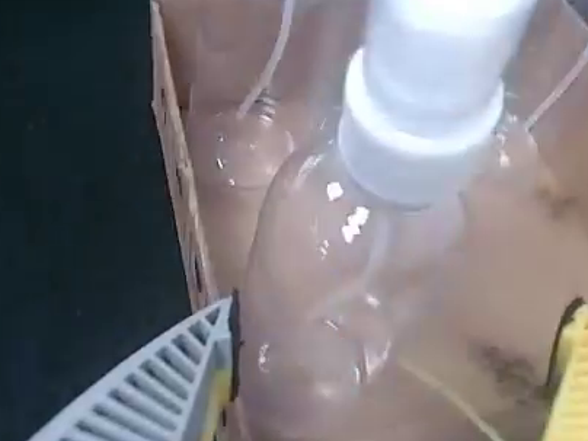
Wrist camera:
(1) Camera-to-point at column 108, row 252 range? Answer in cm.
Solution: 21.7 centimeters
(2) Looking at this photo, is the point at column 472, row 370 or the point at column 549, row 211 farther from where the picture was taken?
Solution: The point at column 549, row 211
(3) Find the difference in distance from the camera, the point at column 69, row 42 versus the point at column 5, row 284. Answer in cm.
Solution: 5.4 centimeters
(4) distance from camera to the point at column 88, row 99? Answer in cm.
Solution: 24.6 centimeters
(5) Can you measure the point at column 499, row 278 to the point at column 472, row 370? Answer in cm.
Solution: 3.9 centimeters
